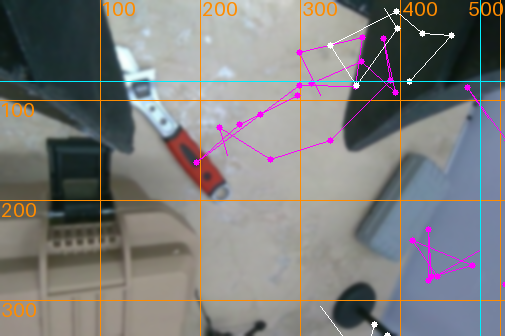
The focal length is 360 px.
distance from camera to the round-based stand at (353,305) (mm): 745
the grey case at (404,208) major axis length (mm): 198
